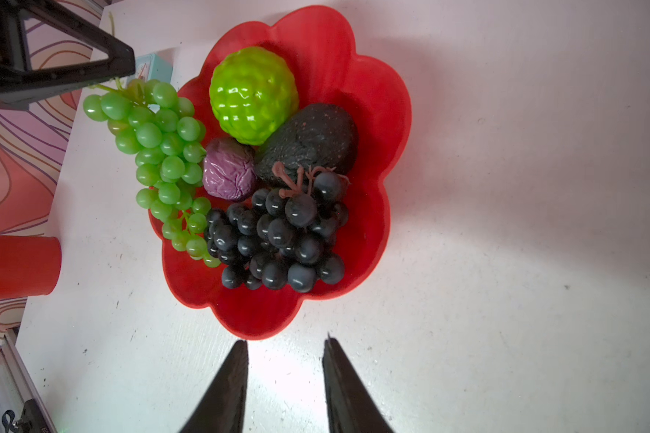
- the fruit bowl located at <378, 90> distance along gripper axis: 13 centimeters
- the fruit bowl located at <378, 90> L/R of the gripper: right
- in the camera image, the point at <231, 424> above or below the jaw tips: below
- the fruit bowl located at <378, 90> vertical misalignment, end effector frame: 8 centimeters up
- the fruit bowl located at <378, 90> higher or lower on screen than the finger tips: higher
